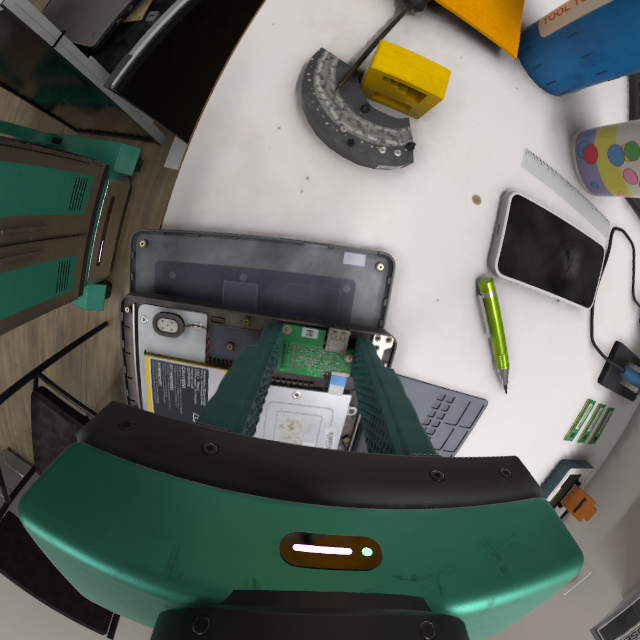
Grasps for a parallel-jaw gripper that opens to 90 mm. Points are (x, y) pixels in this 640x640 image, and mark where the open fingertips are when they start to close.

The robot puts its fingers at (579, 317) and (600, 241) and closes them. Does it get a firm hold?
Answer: No

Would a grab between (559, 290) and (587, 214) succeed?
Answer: No

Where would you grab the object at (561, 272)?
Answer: [[542, 302], [562, 212]]

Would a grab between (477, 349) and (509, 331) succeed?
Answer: Yes

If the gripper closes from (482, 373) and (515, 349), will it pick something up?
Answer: Yes

